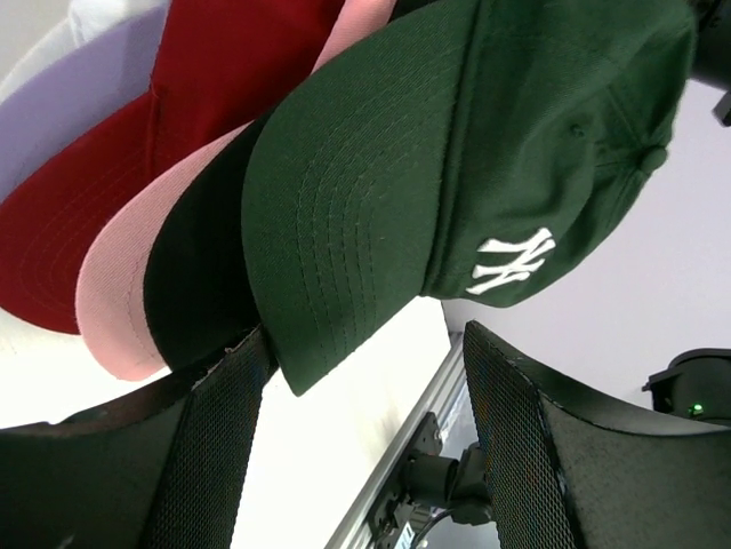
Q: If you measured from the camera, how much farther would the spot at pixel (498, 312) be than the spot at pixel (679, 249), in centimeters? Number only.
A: 17.3
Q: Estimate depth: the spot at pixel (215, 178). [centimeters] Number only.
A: 12.2
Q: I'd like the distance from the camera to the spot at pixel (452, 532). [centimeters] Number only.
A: 69.5
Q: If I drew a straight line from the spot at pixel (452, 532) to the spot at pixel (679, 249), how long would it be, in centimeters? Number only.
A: 54.5
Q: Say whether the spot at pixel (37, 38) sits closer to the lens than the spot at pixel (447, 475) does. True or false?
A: True
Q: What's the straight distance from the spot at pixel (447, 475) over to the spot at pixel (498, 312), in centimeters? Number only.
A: 33.9
